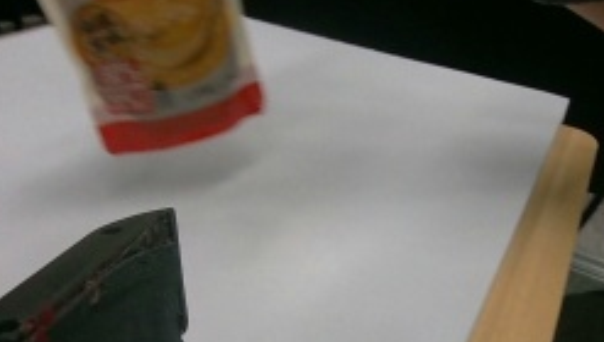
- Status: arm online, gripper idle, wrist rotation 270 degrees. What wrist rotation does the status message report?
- The status message reports a wrist rotation of 270 degrees.
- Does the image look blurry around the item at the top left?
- Yes, it's blurry.
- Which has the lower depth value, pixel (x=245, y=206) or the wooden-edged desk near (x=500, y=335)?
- the wooden-edged desk near (x=500, y=335)
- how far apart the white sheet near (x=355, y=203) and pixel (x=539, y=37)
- approximately 34.6 inches
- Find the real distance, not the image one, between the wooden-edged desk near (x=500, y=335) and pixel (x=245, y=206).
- approximately 6.6 inches
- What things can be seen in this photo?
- A printed packet, a white surface, a wooden edge and a dark gripper finger
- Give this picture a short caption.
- Wrist camera view over a white tabletop
